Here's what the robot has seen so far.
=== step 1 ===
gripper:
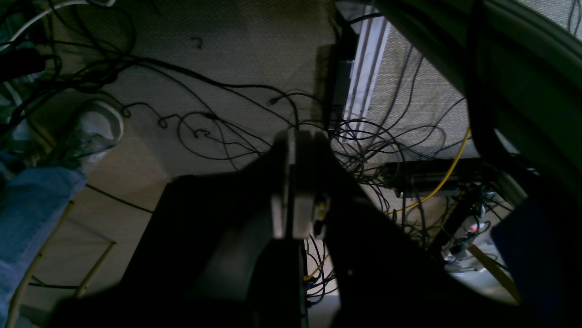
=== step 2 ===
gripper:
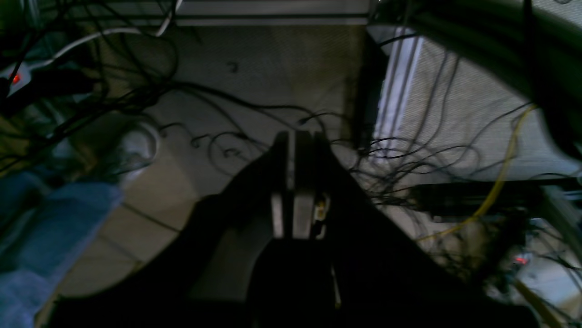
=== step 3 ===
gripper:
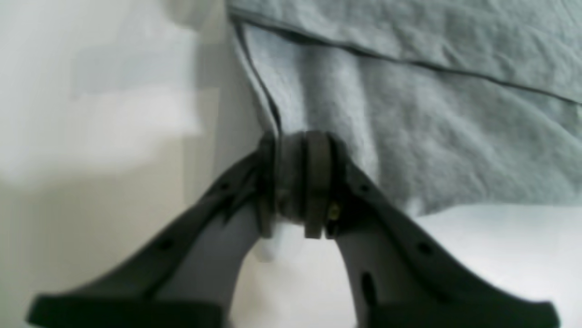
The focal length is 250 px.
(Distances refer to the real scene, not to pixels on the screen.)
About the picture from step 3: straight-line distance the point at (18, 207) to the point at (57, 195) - 1.7 cm
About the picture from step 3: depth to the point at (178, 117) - 12.6 cm
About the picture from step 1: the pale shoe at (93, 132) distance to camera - 66.8 cm
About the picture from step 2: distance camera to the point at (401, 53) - 53.5 cm
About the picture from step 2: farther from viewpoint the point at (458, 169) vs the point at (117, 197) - the point at (458, 169)
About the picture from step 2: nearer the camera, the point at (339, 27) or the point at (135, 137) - the point at (339, 27)
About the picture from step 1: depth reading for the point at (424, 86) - 65.2 cm
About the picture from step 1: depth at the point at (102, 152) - 69.5 cm
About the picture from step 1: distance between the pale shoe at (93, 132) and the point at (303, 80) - 58.6 cm
